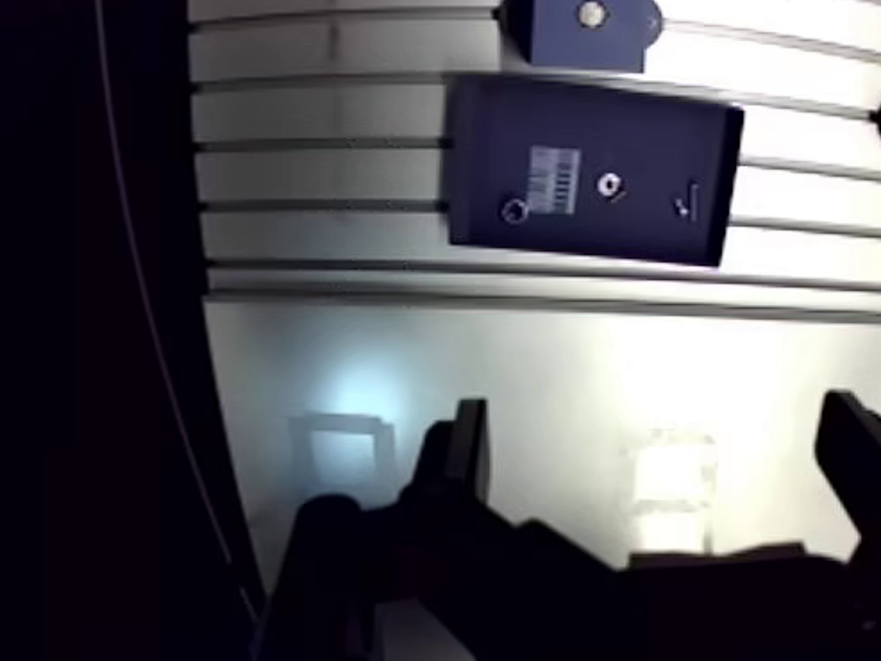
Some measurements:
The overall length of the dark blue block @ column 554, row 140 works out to 21.5 centimetres.
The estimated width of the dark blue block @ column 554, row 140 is 12.8 centimetres.
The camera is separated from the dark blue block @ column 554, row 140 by 49.8 centimetres.
